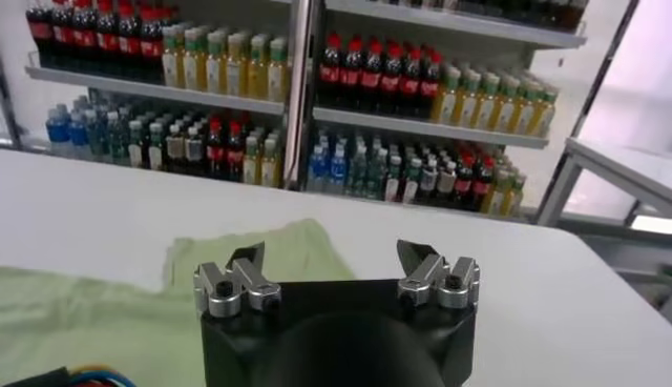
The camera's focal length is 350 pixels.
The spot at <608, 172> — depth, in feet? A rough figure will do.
3 ft.

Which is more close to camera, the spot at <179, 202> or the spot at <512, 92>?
The spot at <179, 202>, by the look of it.

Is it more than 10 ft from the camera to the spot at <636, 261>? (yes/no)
no

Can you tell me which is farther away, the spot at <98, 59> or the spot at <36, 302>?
The spot at <98, 59> is farther.

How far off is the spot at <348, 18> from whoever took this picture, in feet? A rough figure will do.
I'd estimate 5 ft.

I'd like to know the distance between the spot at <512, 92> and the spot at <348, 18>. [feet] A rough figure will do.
Close to 2 ft.

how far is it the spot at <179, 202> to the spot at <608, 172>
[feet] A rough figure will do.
They're about 4 ft apart.

